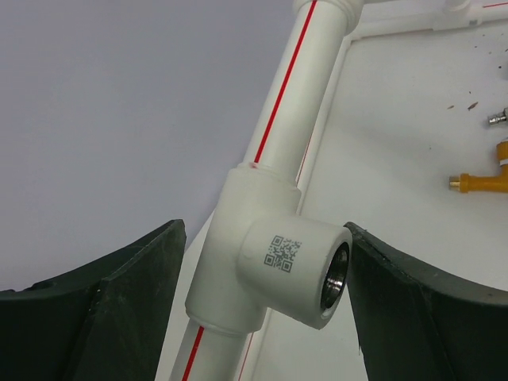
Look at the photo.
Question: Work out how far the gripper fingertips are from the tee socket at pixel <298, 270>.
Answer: About 4.8 centimetres from the tee socket at pixel <298, 270>.

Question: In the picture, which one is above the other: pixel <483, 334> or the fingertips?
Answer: In the picture, the fingertips are above pixel <483, 334>.

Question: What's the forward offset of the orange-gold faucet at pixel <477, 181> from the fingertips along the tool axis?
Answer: About 19.2 centimetres, forward only.

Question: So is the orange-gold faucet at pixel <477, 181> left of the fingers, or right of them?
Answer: Should be right.

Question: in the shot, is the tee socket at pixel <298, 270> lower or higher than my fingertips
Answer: In the shot, the tee socket at pixel <298, 270> appears lower than the fingertips.

